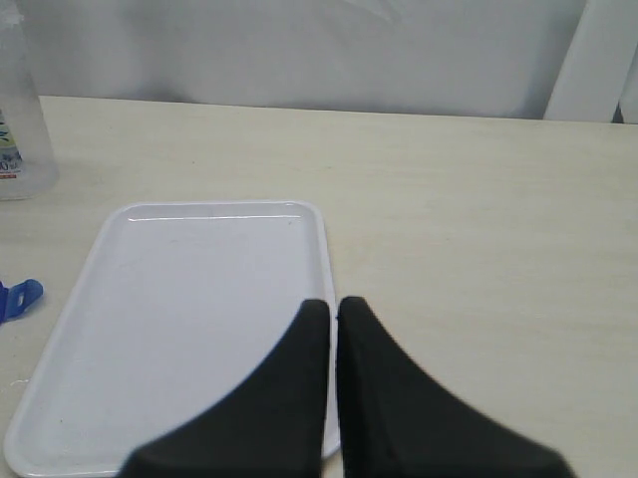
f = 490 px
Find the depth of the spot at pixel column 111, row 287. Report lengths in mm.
385 mm.
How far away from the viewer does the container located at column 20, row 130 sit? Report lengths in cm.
43.7 cm.
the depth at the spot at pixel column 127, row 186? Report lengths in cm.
50.2 cm.
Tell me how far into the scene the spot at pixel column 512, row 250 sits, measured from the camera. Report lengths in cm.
43.8 cm.
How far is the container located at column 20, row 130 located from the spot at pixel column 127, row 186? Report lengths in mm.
104 mm.
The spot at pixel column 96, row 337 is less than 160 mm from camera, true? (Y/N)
N.
